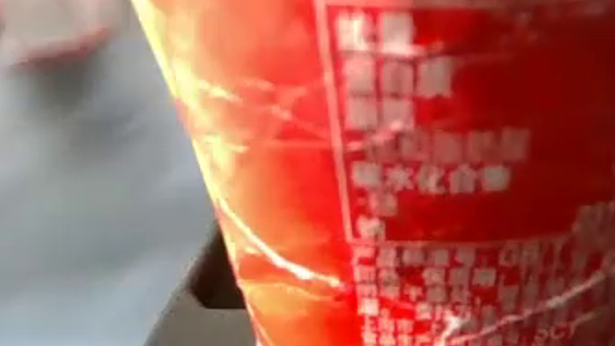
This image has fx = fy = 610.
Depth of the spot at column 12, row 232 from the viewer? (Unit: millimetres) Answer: 270 millimeters from the camera.
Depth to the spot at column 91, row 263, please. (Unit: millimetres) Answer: About 254 millimeters from the camera.
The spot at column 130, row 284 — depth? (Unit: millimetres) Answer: The spot at column 130, row 284 sits about 245 millimeters away.
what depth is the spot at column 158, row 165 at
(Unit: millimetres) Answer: Approximately 287 millimeters.
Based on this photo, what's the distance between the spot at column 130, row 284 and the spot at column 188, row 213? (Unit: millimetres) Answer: Around 37 millimeters.
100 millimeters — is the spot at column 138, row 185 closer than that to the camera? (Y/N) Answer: N
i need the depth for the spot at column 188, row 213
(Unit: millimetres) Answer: Estimated at 266 millimeters.
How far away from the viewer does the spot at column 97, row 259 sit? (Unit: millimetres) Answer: Roughly 255 millimeters from the viewpoint.
